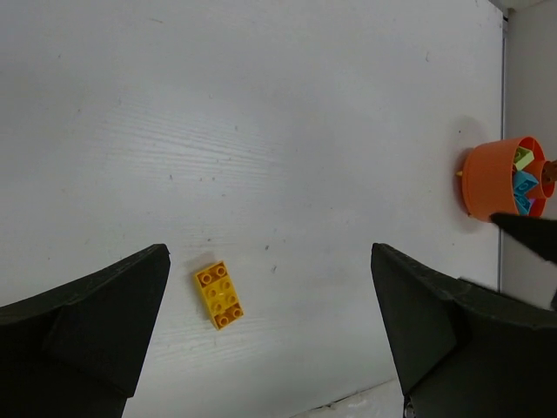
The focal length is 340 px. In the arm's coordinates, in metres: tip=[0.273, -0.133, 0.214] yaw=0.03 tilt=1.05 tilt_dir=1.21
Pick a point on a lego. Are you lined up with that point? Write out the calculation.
Lego: at (218, 295)
Going straight down, the gripper lands at: (154, 239)
Offset right in the picture ≈ 0.058 m
Offset up in the picture ≈ -0.056 m
Picture right, in the arm's axes = (cos(yaw), sin(yaw)) = (cos(0.03), sin(0.03)) = (1.000, 0.030)
Picture up, in the arm's axes = (-sin(yaw), cos(yaw)) = (-0.030, 1.000)
Move = offset right × picture right + offset up × picture up = 0.058 × (1.000, 0.030) + (-0.056) × (-0.030, 1.000) = (0.060, -0.054) m
Goal = tip + move = (0.273, -0.133) + (0.060, -0.054) = (0.333, -0.187) m
Length of the move = √(0.060² + (-0.054)²) = 0.081 m
Lined up (within 0.02 m)? 0.081 ≥ 0.02, so no
